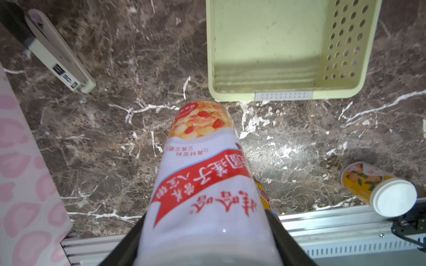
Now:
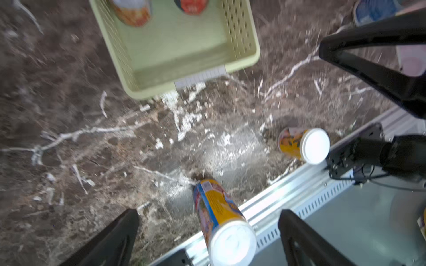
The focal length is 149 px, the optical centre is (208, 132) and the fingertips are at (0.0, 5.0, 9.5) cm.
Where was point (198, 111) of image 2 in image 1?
[267, 117]
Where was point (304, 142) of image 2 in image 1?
[381, 190]
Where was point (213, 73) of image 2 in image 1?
[298, 96]
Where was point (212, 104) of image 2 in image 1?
[284, 113]
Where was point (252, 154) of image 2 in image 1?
[308, 175]
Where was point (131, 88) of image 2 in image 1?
[214, 87]
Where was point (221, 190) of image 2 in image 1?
[264, 196]
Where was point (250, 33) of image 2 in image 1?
[359, 60]
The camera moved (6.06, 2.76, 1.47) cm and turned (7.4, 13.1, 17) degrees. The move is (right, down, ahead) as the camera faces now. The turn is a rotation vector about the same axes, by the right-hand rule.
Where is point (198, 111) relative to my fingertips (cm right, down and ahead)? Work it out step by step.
In image 1: (267, 117)
Lens distortion: small
With the camera's turn undone = (267, 117) rotated by (-7.4, -13.1, -17) degrees = (227, 126)
Parallax in x = 227 - 198 = 29 px
Pixels from centre = 227 - 208 = 19 px
Depth = (focal length × move right - pixels from centre × move ahead) / parallax = (149 × 6.06 - 19 × 1.47) / 29 = (902.94 - 27.93) / 29 = 875.01 / 29 = 30.2 cm
Right of the camera ≈ -1.9 cm
Down from the camera ≈ -4.0 cm
Offset = (right, down, depth) - fingertips = (-1.9, -4.0, 30.2) - (0.0, 5.0, 9.5) = (-1.9, -9.0, 20.7) cm
Between the fingers? no
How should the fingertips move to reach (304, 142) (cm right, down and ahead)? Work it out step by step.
In image 1: (381, 190)
Lens distortion: small
With the camera's turn undone = (381, 190) rotated by (-7.4, -13.1, -17) degrees = (330, 158)
Parallax in x = 330 - 304 = 26 px
Pixels from centre = 330 - 208 = 122 px
Depth = (focal length × move right - pixels from centre × move ahead) / parallax = (149 × 6.06 - 122 × 1.47) / 26 = (902.94 - 179.34) / 26 = 723.6 / 26 = 27.8 cm
Right of the camera ≈ 18.1 cm
Down from the camera ≈ 1.7 cm
Offset = (right, down, depth) - fingertips = (18.1, 1.7, 27.8) - (0.0, 5.0, 9.5) = (18.1, -3.3, 18.3) cm
Between the fingers? no
